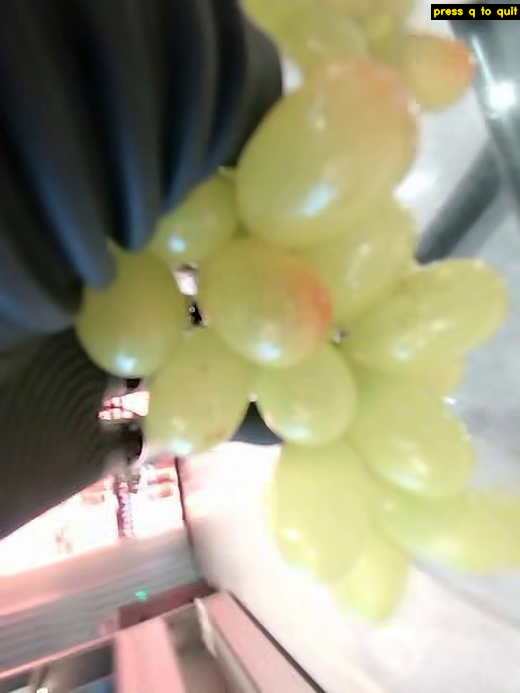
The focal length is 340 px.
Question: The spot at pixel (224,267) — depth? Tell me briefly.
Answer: It's 77 mm away.

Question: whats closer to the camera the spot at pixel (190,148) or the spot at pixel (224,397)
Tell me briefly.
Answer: That's the spot at pixel (190,148).

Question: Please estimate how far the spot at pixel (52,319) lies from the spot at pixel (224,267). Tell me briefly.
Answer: 35 mm

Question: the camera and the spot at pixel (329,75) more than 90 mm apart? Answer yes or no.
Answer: no

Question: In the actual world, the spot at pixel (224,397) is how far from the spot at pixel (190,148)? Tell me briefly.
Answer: About 53 mm.

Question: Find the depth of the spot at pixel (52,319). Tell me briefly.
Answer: 61 mm or so.

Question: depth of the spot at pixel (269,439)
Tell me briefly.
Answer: Roughly 113 mm from the viewpoint.

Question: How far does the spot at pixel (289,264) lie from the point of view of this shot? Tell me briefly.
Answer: Roughly 77 mm.

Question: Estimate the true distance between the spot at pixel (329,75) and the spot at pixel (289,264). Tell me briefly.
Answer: About 36 mm, straight-line.

